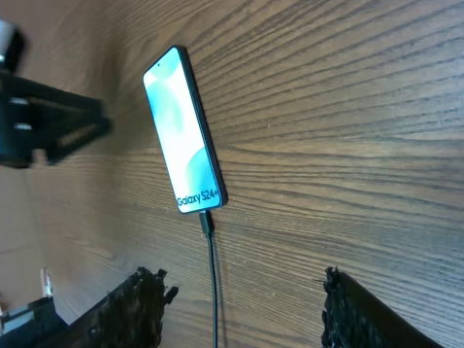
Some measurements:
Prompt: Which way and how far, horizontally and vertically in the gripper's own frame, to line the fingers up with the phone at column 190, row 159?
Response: Left: 5.7 centimeters, then down: 4.7 centimeters.

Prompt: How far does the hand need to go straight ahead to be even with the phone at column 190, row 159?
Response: 21.4 centimeters.

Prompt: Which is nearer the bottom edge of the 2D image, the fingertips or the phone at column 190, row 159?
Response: The fingertips.

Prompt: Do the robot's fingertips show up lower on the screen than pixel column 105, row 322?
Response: No.

